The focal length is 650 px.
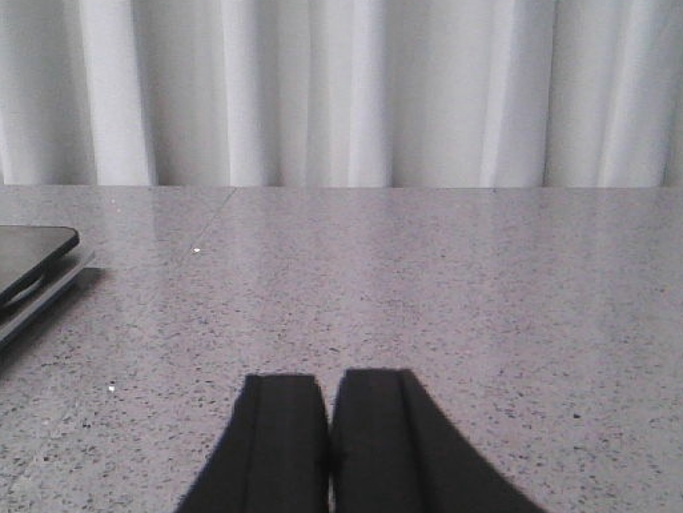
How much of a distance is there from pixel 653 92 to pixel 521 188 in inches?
6.15

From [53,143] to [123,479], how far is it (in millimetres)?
562

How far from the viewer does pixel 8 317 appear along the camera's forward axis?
35.3 centimetres

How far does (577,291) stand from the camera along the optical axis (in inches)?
17.71

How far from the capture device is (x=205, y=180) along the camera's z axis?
73.9 cm

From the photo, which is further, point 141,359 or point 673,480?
point 141,359

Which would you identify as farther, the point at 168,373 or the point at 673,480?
the point at 168,373

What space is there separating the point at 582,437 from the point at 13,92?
65.0 centimetres

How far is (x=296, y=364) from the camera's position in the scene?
1.163ft

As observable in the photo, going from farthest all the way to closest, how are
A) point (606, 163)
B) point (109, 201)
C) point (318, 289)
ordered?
point (606, 163)
point (109, 201)
point (318, 289)

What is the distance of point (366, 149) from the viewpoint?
0.702 meters

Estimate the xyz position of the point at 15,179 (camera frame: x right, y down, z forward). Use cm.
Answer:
(-36.3, -8.6, 71.9)

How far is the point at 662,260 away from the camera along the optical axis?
504 millimetres

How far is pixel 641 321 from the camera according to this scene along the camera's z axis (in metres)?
0.407

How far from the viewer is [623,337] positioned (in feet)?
1.274

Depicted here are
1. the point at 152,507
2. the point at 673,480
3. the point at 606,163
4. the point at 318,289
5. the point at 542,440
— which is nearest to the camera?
the point at 152,507

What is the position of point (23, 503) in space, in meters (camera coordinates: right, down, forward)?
(-0.123, 0.095, 0.253)

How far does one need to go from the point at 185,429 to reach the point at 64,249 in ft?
0.596

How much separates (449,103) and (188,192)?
0.958 ft

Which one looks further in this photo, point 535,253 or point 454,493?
point 535,253

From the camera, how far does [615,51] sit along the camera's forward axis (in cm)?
67.0

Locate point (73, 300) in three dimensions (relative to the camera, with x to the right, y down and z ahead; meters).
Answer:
(-0.176, 0.029, 0.427)

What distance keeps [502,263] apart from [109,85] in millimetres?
452
